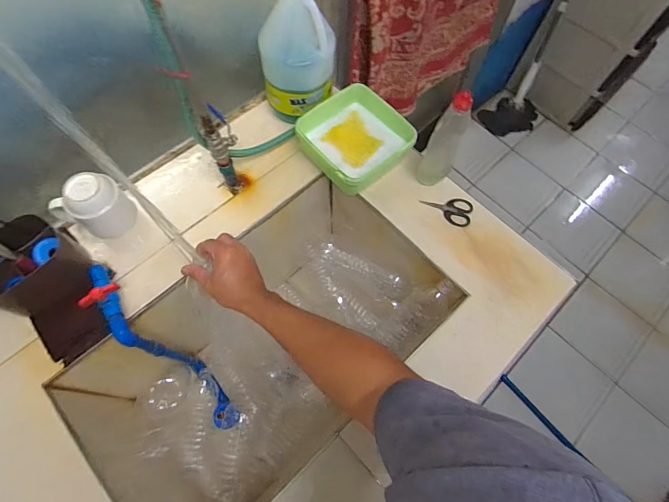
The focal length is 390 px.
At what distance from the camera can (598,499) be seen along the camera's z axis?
197mm

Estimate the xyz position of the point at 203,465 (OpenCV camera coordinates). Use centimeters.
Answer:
(-29.5, 48.3, 87.7)

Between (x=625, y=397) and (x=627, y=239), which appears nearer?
(x=625, y=397)

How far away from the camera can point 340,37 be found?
3.258 feet

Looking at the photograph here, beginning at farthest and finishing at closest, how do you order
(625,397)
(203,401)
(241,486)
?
1. (625,397)
2. (203,401)
3. (241,486)

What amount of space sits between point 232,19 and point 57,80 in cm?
31.6

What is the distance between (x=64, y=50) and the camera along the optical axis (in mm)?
580

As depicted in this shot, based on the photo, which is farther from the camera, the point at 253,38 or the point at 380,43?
the point at 380,43

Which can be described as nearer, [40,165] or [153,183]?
[40,165]

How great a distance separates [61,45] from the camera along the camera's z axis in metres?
0.573

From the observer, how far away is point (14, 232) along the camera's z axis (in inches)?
26.35

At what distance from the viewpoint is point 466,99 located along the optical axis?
2.203 ft

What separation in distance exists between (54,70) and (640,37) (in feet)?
7.311

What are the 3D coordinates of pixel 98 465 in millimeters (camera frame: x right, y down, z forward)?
(-445, 404, 731)

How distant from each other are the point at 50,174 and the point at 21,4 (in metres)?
0.284

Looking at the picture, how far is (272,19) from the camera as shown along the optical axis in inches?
28.41

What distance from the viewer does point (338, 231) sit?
111.1 cm

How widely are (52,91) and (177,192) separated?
273mm

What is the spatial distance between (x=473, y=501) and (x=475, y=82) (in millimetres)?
2150

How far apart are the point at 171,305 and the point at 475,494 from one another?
80.4 cm

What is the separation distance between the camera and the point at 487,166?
7.011 feet

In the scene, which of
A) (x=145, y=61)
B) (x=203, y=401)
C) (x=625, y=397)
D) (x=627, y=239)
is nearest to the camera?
(x=145, y=61)

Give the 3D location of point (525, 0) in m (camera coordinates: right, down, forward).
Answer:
(0.944, -1.234, 1.918)
